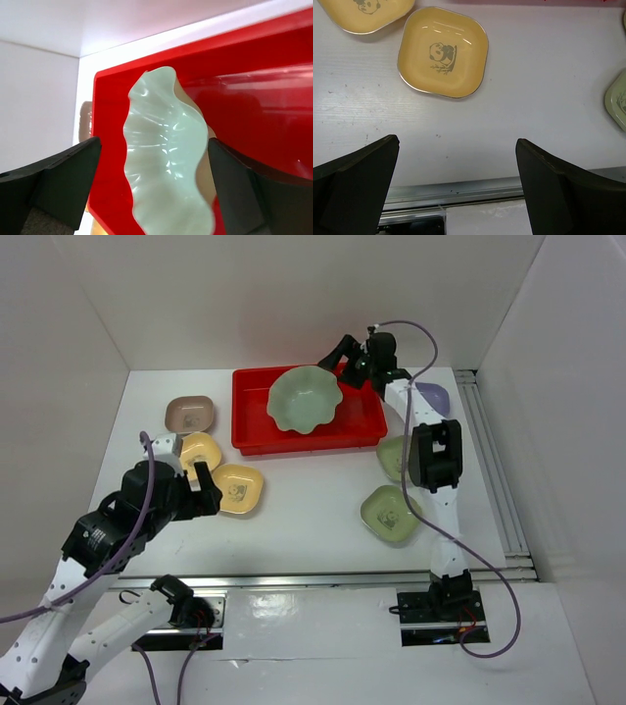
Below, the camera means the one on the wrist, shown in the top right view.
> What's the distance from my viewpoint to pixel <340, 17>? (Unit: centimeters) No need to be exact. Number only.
34
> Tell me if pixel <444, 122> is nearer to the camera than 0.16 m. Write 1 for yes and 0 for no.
0
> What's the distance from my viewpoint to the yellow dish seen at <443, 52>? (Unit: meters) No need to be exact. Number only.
0.39
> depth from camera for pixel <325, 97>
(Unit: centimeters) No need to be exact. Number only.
34
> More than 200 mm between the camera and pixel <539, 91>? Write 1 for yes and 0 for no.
1
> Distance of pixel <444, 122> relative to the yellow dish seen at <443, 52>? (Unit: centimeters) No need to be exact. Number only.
12
